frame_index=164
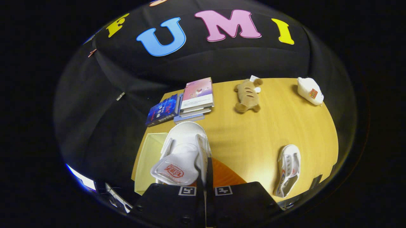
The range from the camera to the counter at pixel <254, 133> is 387 mm.
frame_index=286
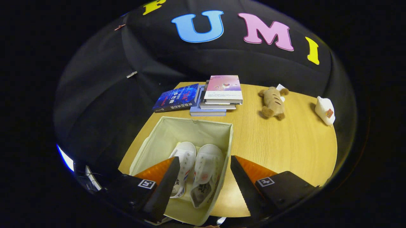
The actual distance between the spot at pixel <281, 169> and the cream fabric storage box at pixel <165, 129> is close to 409 mm.
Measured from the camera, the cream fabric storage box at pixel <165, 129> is 274 mm away.
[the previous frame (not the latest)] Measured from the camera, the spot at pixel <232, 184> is 72 mm away.
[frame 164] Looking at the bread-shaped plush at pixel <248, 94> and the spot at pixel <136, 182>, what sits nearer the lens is the spot at pixel <136, 182>.
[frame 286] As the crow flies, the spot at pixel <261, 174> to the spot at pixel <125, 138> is 923 mm.
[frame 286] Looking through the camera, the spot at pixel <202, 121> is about 234 mm away.
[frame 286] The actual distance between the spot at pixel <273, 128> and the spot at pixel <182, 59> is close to 723 mm.
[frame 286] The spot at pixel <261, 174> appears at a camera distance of 84 mm.
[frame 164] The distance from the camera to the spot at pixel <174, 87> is 784 mm.
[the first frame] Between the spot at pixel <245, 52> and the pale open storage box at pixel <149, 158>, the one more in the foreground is the pale open storage box at pixel <149, 158>.
